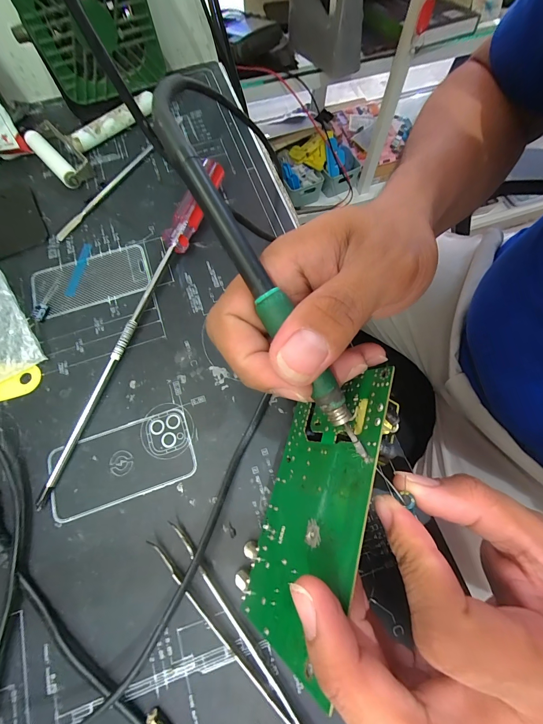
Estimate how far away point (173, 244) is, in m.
0.217
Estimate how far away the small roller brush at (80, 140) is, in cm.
28.8
